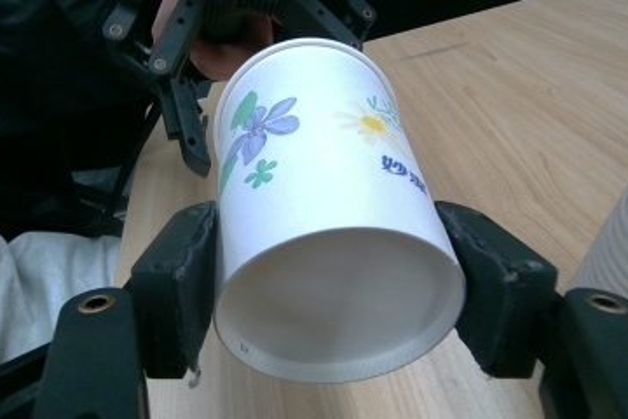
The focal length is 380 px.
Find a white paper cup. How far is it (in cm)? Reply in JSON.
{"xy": [342, 278], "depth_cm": 7.5}
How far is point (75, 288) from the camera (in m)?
0.313
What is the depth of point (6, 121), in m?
0.314
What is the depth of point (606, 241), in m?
0.151
